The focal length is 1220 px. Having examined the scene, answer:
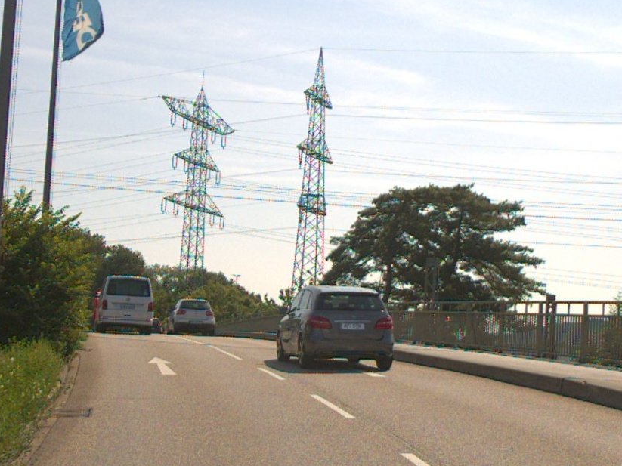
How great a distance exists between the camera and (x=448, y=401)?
16252 millimetres

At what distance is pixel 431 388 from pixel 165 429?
21.2ft

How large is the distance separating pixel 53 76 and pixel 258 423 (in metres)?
20.3

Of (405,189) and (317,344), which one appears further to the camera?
(405,189)

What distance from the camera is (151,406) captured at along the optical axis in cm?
1537

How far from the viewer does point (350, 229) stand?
2560 inches

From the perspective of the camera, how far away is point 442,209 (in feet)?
218

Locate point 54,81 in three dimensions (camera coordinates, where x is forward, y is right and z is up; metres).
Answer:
(32.00, -6.75, 3.80)

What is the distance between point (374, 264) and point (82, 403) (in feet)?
167

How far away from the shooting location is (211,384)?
18829mm

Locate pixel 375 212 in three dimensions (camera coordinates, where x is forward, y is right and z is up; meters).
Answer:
(65.66, 3.48, 1.02)

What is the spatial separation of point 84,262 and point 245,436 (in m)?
10.4

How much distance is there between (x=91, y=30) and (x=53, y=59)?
1227mm

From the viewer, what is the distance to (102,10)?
31.8 metres

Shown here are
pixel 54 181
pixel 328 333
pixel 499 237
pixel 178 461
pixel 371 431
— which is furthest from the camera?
pixel 499 237

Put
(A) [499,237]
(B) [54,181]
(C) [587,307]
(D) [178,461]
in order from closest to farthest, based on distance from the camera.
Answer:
(D) [178,461], (C) [587,307], (B) [54,181], (A) [499,237]

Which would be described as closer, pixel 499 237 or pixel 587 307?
pixel 587 307

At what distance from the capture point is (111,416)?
14.3m

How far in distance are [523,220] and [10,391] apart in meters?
54.9

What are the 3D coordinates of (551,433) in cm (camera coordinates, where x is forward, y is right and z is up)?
(1278, 251, -200)

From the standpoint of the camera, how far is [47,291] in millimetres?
20903

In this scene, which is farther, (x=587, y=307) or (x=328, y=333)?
(x=587, y=307)

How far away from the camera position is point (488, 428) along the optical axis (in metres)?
13.2
